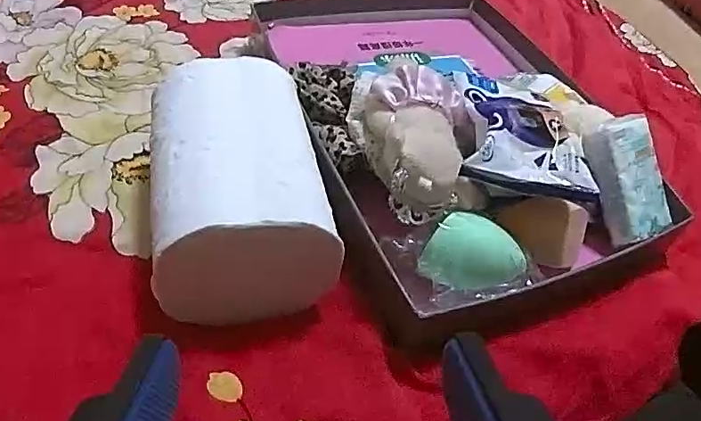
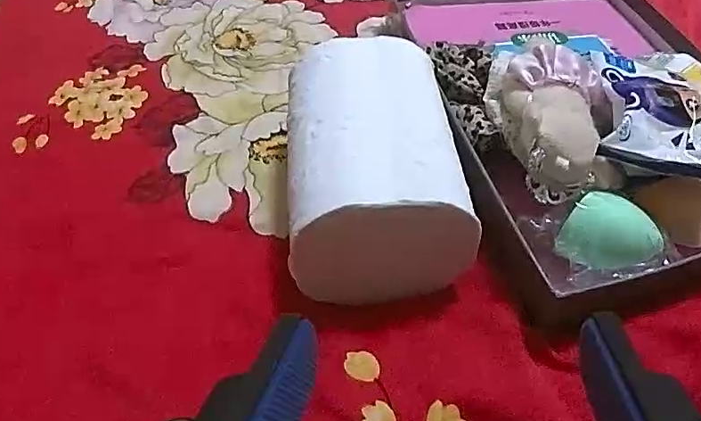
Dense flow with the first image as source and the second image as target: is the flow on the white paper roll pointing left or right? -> right
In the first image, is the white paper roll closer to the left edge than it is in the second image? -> yes
